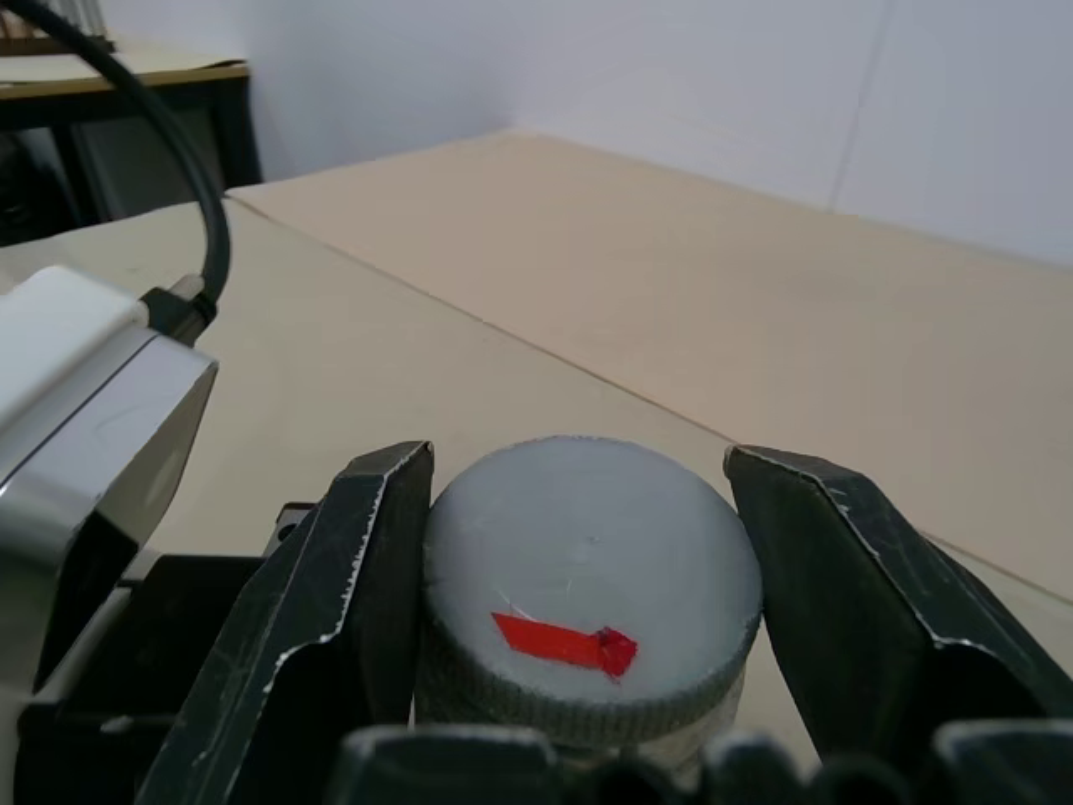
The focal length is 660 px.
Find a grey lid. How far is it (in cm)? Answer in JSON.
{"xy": [575, 532], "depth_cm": 8.8}
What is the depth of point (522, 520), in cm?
9.0
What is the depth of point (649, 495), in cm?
9.4
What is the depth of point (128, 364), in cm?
9.7
